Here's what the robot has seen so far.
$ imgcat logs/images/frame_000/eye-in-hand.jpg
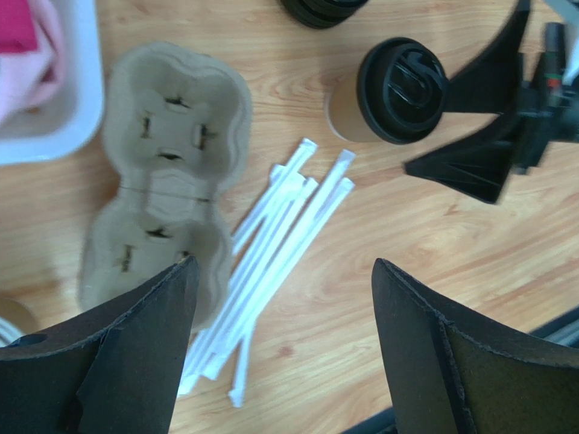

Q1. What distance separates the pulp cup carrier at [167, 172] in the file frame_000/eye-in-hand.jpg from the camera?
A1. Approximately 0.287 m

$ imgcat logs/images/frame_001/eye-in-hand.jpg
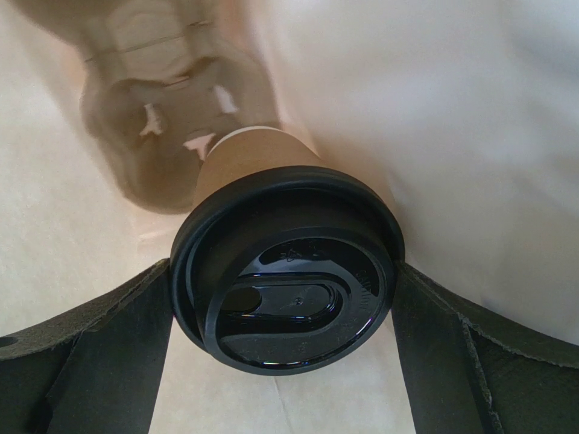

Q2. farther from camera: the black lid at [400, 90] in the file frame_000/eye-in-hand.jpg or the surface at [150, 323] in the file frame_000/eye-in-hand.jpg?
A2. The black lid at [400, 90] in the file frame_000/eye-in-hand.jpg

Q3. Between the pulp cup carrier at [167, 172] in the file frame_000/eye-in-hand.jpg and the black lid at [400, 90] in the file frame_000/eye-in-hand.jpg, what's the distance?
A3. Approximately 0.194 m

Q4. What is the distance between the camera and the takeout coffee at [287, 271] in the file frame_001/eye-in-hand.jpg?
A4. Approximately 0.124 m

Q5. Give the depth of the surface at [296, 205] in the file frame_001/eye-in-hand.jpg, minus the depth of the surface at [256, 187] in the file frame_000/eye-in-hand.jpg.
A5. -0.262 m

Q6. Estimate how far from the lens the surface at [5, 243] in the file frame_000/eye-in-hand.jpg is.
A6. Approximately 0.303 m

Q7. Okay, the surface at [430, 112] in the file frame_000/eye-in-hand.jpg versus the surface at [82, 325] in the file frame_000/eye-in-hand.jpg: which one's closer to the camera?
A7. The surface at [82, 325] in the file frame_000/eye-in-hand.jpg

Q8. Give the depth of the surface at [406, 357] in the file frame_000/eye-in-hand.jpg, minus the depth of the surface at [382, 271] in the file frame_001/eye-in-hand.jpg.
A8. -0.026 m

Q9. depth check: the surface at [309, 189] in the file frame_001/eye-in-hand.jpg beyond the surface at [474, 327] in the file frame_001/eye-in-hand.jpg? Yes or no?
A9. Yes

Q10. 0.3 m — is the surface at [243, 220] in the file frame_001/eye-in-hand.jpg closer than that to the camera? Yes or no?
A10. Yes

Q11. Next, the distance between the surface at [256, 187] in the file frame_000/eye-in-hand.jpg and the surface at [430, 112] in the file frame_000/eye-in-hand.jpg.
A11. Approximately 0.170 m

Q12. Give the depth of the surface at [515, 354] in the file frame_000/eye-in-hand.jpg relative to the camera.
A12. Approximately 0.065 m

